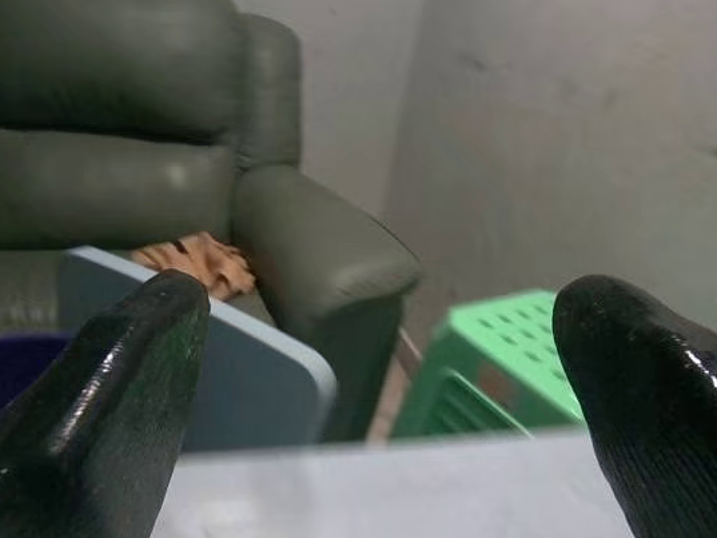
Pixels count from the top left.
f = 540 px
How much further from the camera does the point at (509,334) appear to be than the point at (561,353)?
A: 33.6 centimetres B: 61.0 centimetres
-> B
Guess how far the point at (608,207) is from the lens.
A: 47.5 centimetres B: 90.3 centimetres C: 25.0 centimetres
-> B
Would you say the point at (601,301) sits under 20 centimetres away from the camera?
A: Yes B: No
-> A
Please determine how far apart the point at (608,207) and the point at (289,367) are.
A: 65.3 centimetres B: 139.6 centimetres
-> A
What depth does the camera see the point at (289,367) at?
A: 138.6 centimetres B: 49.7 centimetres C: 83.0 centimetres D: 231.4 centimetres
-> B
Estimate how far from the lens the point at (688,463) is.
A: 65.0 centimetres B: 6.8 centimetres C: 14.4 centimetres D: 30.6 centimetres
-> B
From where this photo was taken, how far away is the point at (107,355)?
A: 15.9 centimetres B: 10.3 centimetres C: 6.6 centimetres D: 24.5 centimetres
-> C
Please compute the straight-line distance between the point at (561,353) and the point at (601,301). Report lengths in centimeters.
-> 1.6 centimetres
